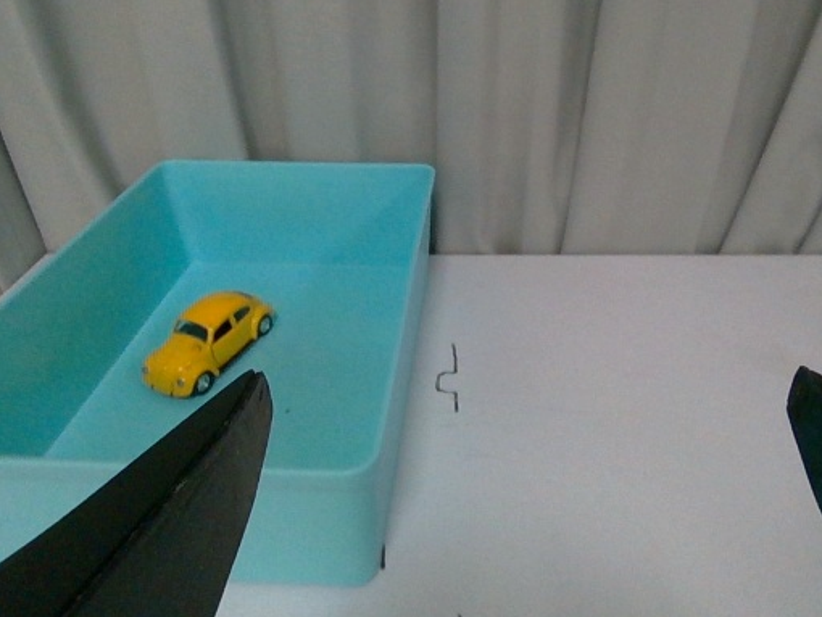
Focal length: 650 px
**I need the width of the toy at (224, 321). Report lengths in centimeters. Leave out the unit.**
4.7

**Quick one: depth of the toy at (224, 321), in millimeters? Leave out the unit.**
451

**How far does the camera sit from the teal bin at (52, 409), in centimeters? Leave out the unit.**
40.8

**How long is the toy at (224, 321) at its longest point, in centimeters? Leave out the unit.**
8.9

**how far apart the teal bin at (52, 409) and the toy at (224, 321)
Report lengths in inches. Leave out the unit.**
4.6

